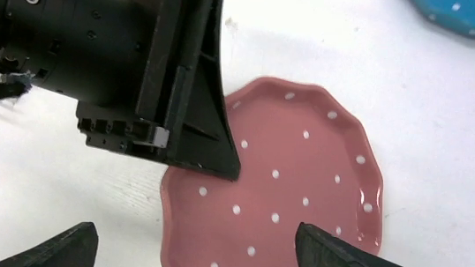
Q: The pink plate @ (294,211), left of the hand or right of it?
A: Right.
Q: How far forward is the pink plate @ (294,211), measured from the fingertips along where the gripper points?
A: Around 0.070m.
